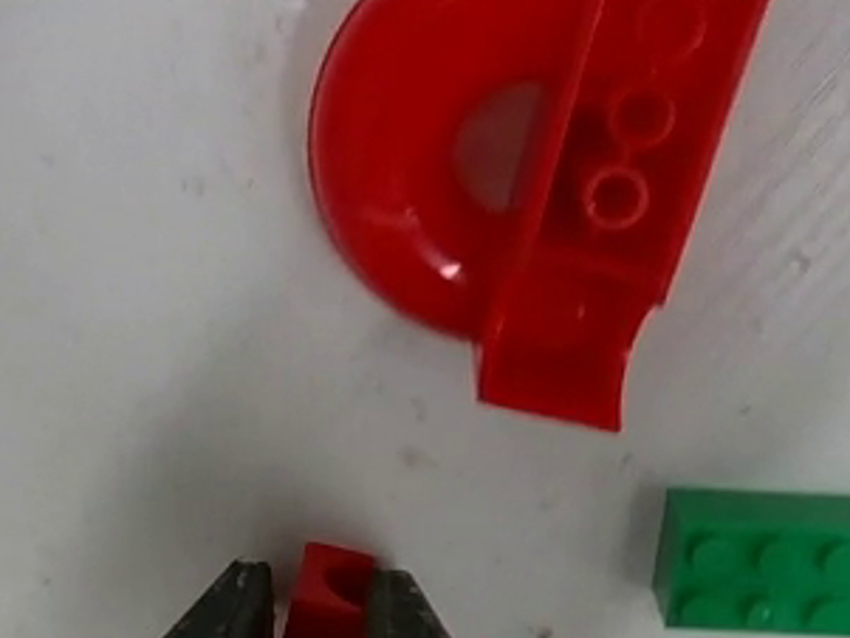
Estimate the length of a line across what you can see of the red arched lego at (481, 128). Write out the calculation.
True size ≈ 4.1 cm
Opposite edges: (320, 74), (697, 201)
Size in pixels = √((697 − 320)² + (201 − 74)²) = 398 px
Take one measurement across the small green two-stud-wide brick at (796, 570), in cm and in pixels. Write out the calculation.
True size ≈ 1.7 cm
Opposite edges: (794, 631), (800, 495)
Size in pixels = √((800 − 794)² + (631 − 495)²) = 136 px
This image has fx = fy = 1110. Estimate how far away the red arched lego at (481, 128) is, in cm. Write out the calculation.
Depth = focal length × true size ÷ size in pixels = 1110 × 4.1 ÷ 398 = 11.4 cm
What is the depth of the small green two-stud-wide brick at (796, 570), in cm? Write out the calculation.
Depth = focal length × true size ÷ size in pixels = 1110 × 1.7 ÷ 136 = 13.9 cm
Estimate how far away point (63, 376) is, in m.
0.140
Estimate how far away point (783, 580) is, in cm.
13.5
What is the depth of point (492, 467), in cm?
14.2
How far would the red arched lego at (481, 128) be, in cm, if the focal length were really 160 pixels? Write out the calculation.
Depth = focal length × true size ÷ size in pixels = 160 × 4.1 ÷ 398 = 1.6 cm
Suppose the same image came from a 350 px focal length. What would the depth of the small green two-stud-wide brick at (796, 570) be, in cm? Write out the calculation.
Depth = focal length × true size ÷ size in pixels = 350 × 1.7 ÷ 136 = 4.4 cm
